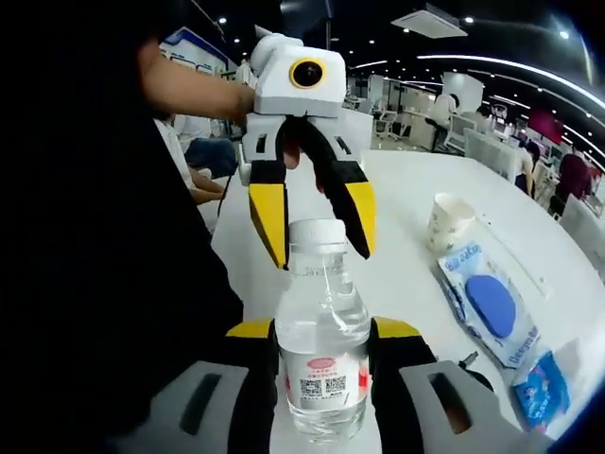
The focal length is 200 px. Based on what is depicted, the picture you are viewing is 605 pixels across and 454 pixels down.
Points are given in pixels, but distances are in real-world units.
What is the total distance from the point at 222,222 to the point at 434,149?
3852 millimetres

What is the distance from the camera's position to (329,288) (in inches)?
3.61

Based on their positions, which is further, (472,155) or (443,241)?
(472,155)

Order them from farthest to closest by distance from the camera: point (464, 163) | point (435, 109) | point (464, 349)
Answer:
point (435, 109) > point (464, 163) > point (464, 349)

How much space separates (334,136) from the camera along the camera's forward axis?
14.2cm

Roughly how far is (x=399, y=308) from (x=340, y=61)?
27.3cm

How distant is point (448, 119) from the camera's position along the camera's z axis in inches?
93.52

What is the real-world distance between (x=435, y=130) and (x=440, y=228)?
3697mm

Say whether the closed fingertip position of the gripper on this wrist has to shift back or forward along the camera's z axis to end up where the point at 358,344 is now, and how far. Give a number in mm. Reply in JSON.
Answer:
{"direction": "back", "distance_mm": 42}

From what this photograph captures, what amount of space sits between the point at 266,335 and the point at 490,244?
45.5cm

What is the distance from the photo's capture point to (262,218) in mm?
101

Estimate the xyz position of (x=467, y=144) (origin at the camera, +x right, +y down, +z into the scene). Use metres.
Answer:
(0.903, -0.531, 0.889)

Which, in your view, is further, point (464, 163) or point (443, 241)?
point (464, 163)

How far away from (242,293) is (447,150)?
3.520 metres

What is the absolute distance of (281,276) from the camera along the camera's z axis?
274 mm

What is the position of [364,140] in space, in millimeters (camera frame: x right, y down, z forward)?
(508, -1025, 2058)

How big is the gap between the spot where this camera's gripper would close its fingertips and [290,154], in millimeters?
145

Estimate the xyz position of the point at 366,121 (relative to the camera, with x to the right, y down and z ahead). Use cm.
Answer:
(51.5, -120.4, 192.1)

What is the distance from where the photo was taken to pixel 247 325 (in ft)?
0.298

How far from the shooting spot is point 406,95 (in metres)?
3.942

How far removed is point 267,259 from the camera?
0.298 m

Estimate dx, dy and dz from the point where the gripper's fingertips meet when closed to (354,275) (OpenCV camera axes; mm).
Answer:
(37, 7, 147)

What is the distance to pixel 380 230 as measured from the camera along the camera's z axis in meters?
0.353

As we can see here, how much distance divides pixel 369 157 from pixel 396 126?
4408 mm

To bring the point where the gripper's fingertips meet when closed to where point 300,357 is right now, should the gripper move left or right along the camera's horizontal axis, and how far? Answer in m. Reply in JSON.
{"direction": "left", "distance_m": 0.020}

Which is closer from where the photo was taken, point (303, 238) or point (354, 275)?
point (303, 238)

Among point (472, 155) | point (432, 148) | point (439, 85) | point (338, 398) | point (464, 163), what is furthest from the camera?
point (439, 85)
